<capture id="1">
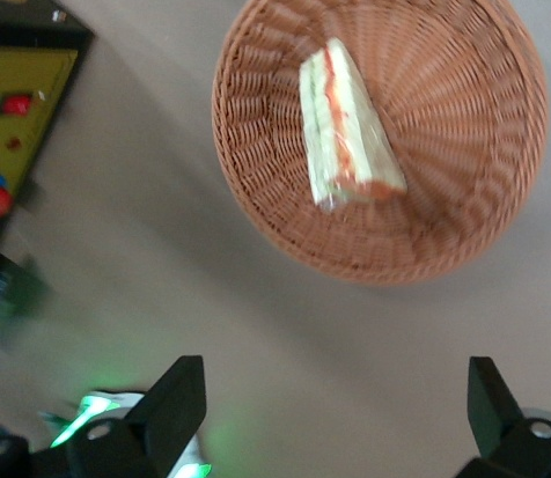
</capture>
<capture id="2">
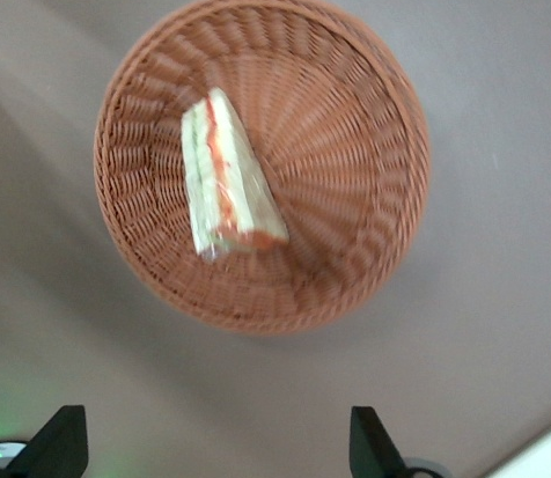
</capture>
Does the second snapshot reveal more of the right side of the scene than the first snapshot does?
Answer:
yes
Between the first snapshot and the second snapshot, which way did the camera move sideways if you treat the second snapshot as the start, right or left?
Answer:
left
